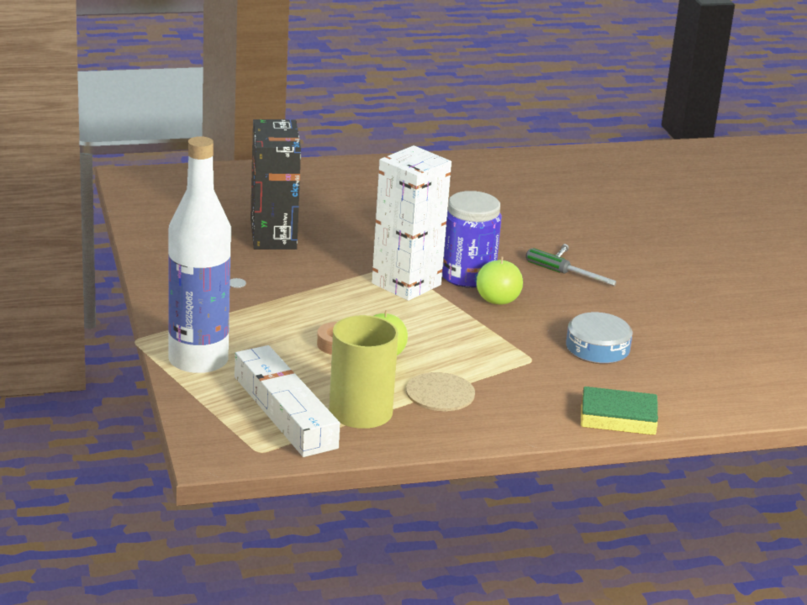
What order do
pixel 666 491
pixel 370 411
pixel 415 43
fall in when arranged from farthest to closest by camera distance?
pixel 415 43
pixel 666 491
pixel 370 411

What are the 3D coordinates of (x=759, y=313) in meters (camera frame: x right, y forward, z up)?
(0.496, 2.481, -0.016)

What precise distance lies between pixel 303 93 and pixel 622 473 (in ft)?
6.84

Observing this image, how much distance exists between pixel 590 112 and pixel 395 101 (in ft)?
1.93

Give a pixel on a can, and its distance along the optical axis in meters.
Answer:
(598,338), 2.320 meters

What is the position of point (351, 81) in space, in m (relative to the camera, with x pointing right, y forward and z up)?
(-0.158, 5.447, 0.675)

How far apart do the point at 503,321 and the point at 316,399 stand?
0.38 meters

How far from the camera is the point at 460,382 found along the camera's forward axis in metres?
2.26

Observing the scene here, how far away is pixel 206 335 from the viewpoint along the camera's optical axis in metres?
2.22

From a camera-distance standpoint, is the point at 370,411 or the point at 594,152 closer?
the point at 370,411

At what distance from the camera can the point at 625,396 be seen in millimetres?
2217

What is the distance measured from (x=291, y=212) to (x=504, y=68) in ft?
10.48

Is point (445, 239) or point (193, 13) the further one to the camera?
point (193, 13)

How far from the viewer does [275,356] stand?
7.283 feet

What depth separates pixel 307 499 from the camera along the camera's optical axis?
3505 mm

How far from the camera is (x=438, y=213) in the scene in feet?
7.96

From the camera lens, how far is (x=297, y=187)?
8.246 feet

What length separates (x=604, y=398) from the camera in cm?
220.8
